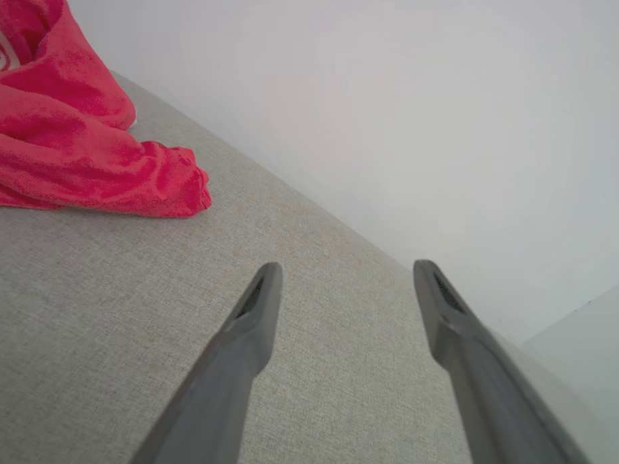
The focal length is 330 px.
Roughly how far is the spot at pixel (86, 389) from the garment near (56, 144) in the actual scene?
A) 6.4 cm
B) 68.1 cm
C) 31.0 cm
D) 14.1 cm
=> D
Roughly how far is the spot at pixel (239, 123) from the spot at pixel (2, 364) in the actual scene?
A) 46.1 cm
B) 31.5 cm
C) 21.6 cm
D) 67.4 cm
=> A
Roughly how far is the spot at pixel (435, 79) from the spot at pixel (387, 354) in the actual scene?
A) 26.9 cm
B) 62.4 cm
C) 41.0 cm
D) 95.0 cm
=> C
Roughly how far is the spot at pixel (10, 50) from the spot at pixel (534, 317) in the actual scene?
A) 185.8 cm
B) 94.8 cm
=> B
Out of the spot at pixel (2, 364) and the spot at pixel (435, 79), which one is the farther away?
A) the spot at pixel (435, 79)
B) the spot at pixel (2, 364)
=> A
